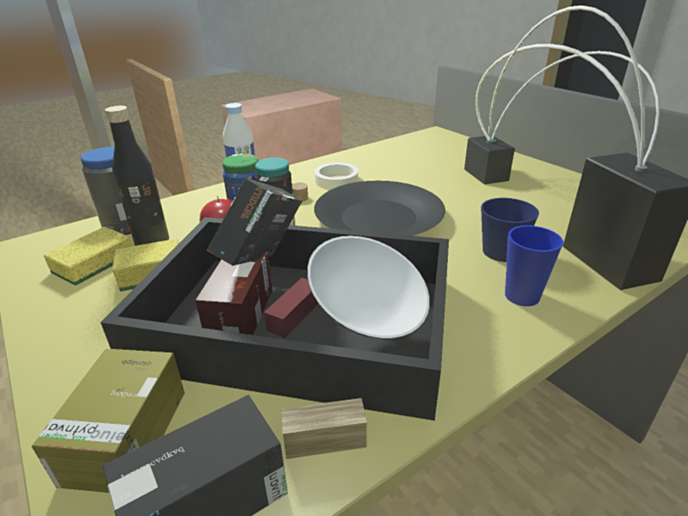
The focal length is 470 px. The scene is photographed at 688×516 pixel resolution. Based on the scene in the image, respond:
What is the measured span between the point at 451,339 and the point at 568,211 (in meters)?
0.457

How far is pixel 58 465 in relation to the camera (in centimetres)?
42.6

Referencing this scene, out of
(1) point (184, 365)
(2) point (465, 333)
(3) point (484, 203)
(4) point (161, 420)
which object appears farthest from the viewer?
(3) point (484, 203)

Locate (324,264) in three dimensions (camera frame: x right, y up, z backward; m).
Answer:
(-0.024, -0.008, -0.594)

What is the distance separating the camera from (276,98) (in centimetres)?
216.9

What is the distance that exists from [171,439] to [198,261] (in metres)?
0.355

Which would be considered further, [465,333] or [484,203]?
[484,203]

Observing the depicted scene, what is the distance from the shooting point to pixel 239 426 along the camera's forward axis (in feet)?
1.353

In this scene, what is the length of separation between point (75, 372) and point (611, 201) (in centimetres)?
74.9

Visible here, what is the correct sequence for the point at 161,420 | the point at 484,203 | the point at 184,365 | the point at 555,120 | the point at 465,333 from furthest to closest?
the point at 555,120
the point at 484,203
the point at 465,333
the point at 184,365
the point at 161,420

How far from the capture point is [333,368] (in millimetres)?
494

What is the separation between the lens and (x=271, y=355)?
0.504 metres

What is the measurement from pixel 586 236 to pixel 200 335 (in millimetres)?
589

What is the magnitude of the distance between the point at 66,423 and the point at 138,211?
423 mm

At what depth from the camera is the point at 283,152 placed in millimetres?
2101

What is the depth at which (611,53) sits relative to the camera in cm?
80.0

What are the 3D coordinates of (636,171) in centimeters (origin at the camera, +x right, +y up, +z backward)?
(40.9, 12.1, -66.0)

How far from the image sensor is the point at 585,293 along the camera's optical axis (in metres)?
0.685

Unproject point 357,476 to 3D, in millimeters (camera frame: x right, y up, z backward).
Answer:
(13, -209, -451)

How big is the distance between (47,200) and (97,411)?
239.1 centimetres

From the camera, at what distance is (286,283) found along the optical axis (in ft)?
2.351

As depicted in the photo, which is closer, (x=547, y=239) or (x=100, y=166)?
(x=547, y=239)
